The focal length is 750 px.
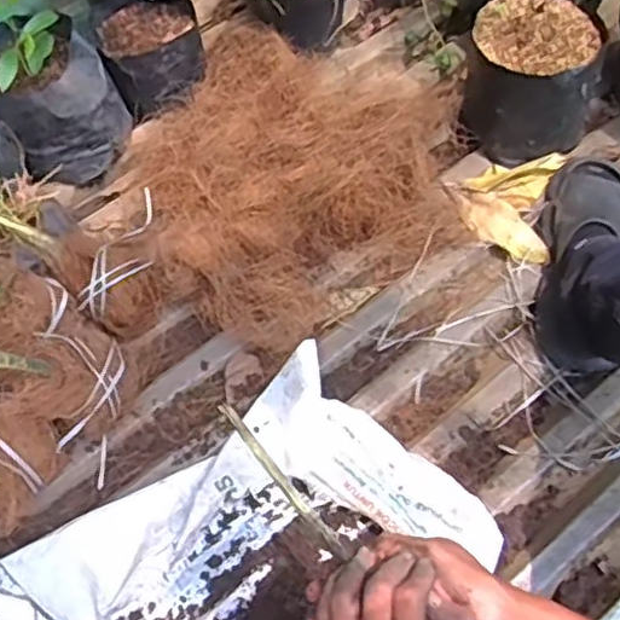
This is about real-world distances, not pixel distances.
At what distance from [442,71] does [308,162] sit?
0.921ft

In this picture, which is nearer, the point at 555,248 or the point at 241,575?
the point at 241,575

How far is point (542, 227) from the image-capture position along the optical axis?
36.04 inches

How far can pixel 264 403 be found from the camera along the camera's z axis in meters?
0.81

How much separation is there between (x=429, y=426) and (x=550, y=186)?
1.137 ft

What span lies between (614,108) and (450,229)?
12.31 inches

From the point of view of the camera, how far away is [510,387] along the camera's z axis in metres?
0.84

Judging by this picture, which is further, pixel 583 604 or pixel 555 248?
pixel 555 248

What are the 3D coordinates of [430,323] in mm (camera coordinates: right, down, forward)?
(147, 16, 907)

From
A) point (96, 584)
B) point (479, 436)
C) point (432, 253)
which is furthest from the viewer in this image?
point (432, 253)

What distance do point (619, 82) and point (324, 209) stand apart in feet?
1.41

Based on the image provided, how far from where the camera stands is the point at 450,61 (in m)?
1.02

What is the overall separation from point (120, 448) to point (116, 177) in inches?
14.65

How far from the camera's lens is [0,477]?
73.6cm

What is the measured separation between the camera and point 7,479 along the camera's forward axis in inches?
29.07

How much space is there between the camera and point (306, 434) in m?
0.76

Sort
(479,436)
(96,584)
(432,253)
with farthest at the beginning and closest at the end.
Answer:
1. (432,253)
2. (479,436)
3. (96,584)

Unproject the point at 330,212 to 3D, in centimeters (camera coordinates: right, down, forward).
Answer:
(2.5, -11.7, 89.6)

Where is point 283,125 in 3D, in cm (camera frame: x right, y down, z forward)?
(-3.2, -22.4, 91.7)

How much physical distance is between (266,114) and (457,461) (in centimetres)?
47.2

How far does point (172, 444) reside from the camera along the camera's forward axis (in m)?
0.82

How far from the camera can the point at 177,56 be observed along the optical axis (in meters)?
0.95
